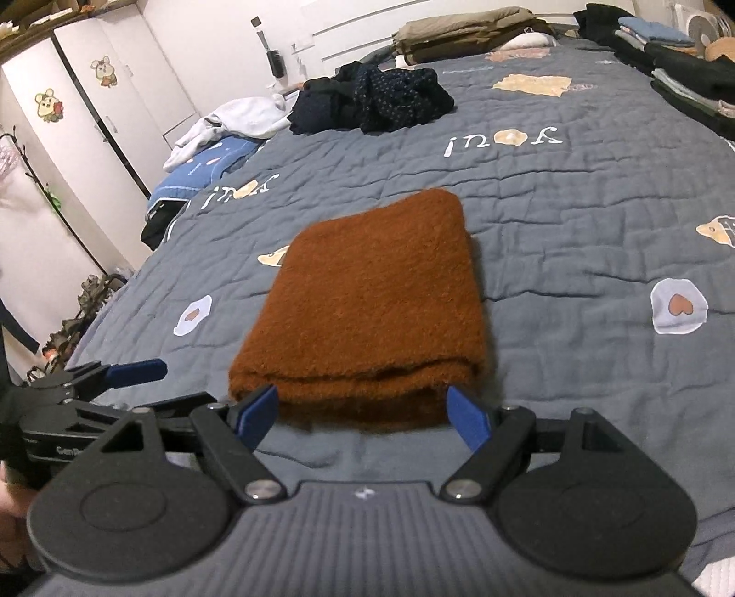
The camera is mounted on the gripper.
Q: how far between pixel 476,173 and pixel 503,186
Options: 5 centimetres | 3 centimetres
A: 5 centimetres
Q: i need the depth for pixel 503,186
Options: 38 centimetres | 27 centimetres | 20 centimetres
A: 38 centimetres
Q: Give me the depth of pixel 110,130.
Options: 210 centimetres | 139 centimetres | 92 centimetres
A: 139 centimetres
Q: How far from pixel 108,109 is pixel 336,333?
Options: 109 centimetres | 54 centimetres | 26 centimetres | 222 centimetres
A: 222 centimetres
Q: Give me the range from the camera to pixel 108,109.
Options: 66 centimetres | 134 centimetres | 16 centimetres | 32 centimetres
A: 134 centimetres
